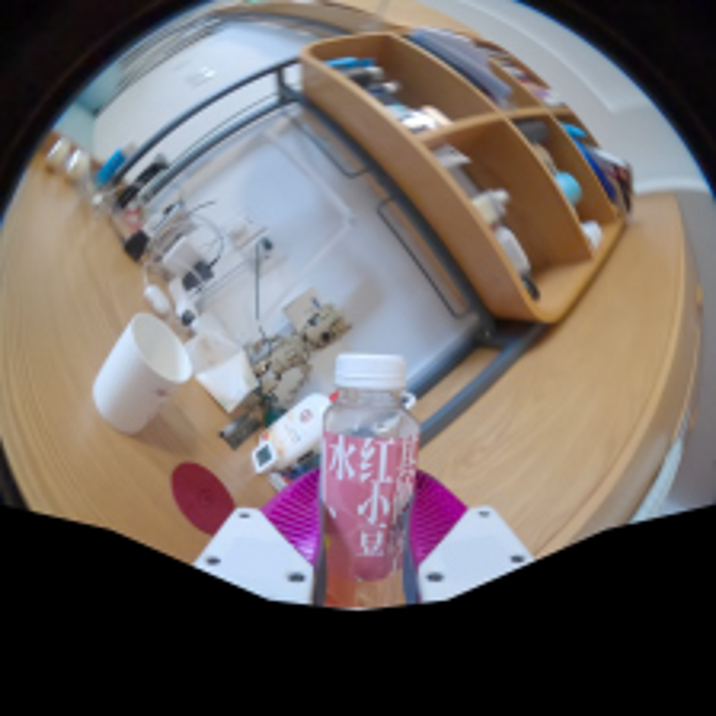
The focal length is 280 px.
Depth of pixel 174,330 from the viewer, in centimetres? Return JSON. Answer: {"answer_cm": 39.4}
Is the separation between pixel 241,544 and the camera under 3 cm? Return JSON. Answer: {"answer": false}
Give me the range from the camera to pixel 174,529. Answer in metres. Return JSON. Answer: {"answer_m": 0.159}
